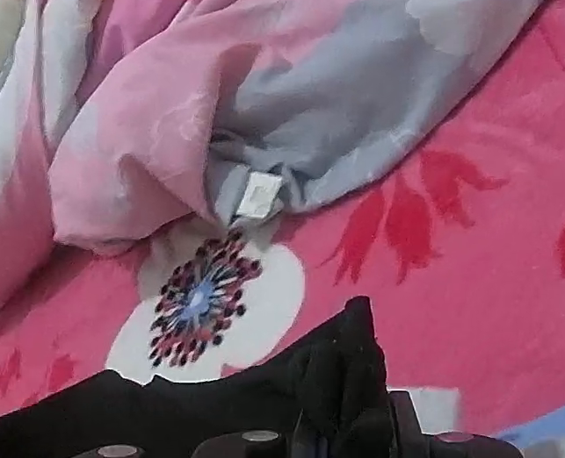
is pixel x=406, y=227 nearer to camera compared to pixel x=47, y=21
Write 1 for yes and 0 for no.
1

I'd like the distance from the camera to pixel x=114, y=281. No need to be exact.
704 mm

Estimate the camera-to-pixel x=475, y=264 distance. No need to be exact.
377 mm

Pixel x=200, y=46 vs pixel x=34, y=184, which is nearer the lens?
Pixel x=200, y=46

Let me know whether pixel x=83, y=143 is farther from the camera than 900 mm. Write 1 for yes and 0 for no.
0

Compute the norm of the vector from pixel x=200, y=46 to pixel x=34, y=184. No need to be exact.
289 mm

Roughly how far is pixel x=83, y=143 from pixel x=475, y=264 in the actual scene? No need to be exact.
352 mm

